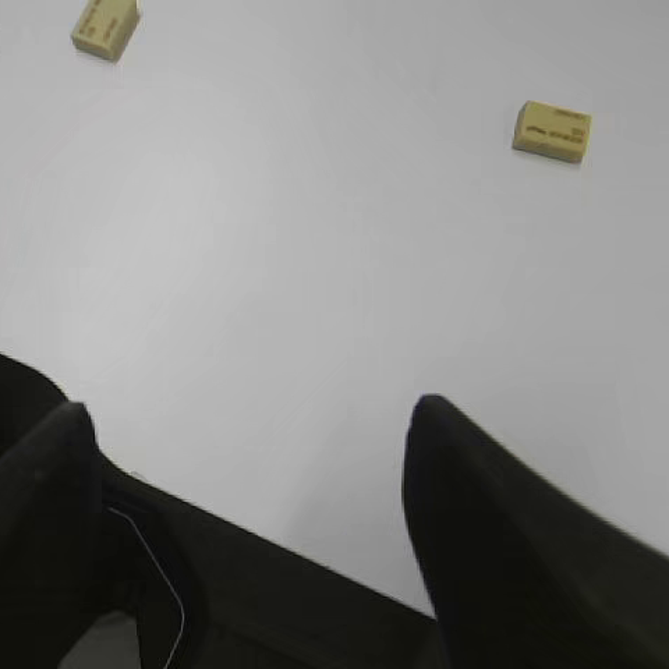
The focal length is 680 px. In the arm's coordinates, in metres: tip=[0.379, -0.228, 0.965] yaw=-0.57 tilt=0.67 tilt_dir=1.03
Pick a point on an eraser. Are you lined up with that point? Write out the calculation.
Eraser: pixel (551, 131)
Going straight down, the gripper lands at: (257, 466)
Offset right in the picture ≈ 0.141 m
Offset up in the picture ≈ 0.153 m
Picture right, in the arm's axes = (cos(yaw), sin(yaw)) = (cos(-0.57), sin(-0.57)) = (0.842, -0.540)
Picture up, in the arm's axes = (-sin(yaw), cos(yaw)) = (0.540, 0.842)
Move = offset right × picture right + offset up × picture up = 0.141 × (0.842, -0.540) + 0.153 × (0.540, 0.842) = (0.201, 0.053) m
New position = tip + move = (0.379, -0.228) + (0.201, 0.053) = (0.580, -0.175) m
Length of the move = √(0.201² + 0.053²) = 0.208 m
Lined up (within 0.02 m)? 0.208 ≥ 0.02, so no
